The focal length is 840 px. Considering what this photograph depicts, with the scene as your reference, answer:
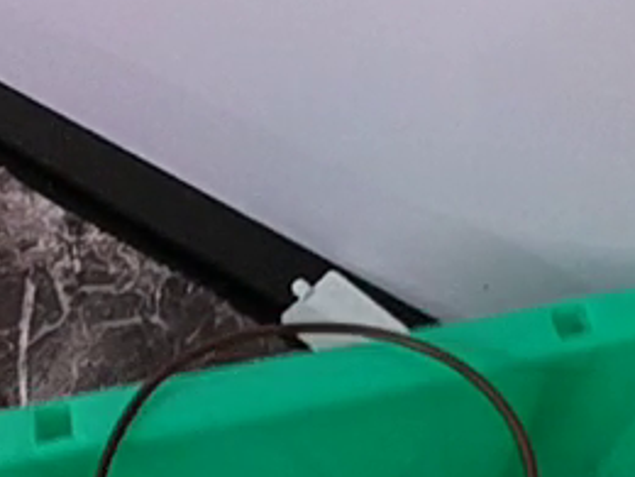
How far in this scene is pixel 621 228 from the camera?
0.173 m

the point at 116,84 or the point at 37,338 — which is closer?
the point at 37,338

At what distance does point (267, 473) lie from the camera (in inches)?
5.95

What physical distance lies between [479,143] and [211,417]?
0.288 ft

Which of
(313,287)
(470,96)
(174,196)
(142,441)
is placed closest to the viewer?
(142,441)

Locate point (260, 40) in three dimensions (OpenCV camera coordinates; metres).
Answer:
(-0.015, -0.048, 0.202)

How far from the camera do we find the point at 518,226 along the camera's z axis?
0.193 m

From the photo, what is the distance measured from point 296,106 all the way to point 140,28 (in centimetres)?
5.4

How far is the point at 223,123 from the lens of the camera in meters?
0.240

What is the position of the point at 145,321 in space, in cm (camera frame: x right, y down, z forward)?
(-4.8, 2.2, 23.1)

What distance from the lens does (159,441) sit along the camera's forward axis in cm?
13.2

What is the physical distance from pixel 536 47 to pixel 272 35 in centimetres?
6.9

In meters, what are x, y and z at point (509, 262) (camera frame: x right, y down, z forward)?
(0.048, 0.006, 0.206)

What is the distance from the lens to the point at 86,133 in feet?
0.948

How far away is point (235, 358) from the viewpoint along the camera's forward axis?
22.4 cm

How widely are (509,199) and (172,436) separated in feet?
0.323

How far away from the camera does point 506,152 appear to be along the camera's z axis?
0.179 m

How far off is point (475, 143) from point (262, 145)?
7.3 cm

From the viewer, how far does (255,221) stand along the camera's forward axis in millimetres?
267

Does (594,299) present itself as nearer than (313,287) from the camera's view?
Yes

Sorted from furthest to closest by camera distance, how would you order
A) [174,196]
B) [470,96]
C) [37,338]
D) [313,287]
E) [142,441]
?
1. [174,196]
2. [313,287]
3. [37,338]
4. [470,96]
5. [142,441]

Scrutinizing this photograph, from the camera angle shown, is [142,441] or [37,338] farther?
[37,338]

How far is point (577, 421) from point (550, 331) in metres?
0.035
